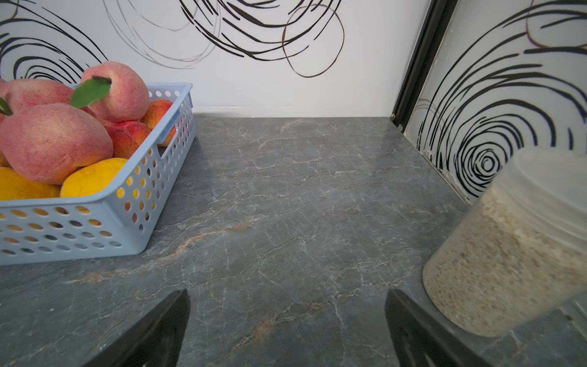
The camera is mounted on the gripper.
> image from the wrist: is it up or down to get on the green leaf at (92, 89)
Per the wrist feed, pointing the jaws at the green leaf at (92, 89) needs a move up.
> Gripper needs to go left or right to reach the basket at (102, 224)?
Compared with the jaws, the basket is off to the left.
> My hand camera: how far up or down to the peach at (123, 105) from my aim in meters?
For the arm to point straight at the peach at (123, 105), its up/down shift in the gripper's own frame is 0.055 m up.
> Q: lateral offset of the peach at (123, 105) from the end effector's fingertips. In meters, please.
The lateral offset of the peach at (123, 105) from the gripper fingertips is 0.203 m left.
> Along the approach axis, how far is the basket ahead of the jaws in meters?
In the gripper's forward direction, the gap from the tips to the basket measures 0.073 m.
> What distance along the pointing axis separates the jaws from the green leaf at (92, 89) in meters?
Along the gripper's pointing direction, the green leaf at (92, 89) lies ahead of the fingertips by 0.183 m.
> Forward gap along the tool axis between gripper tips and the peach at (123, 105) in meters?
The fingertips would draw level with the peach at (123, 105) after a forward move of 0.200 m.
> How much left-right adjustment before the fingers are lined up with the green leaf at (92, 89) in meters?
The arm's lateral step to align the jaws with the green leaf at (92, 89) is 0.219 m left.
